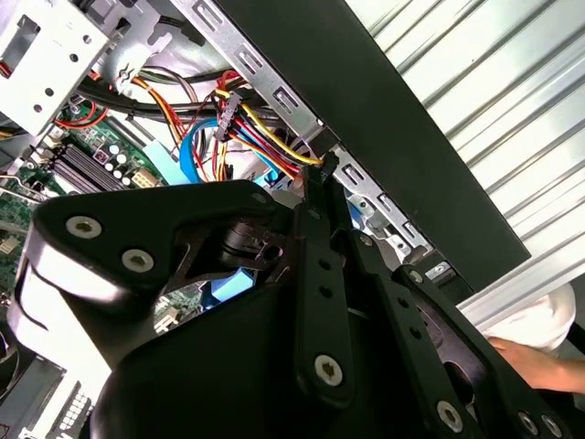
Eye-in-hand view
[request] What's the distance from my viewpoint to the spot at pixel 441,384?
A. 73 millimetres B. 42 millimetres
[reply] A. 73 millimetres
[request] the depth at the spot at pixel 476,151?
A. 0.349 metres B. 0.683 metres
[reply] A. 0.349 metres
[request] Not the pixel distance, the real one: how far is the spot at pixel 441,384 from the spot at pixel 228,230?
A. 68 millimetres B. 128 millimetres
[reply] A. 68 millimetres
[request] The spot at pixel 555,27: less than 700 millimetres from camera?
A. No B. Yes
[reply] B. Yes
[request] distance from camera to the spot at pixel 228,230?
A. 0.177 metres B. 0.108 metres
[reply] B. 0.108 metres
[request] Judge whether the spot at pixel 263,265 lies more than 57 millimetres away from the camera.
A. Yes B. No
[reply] A. Yes
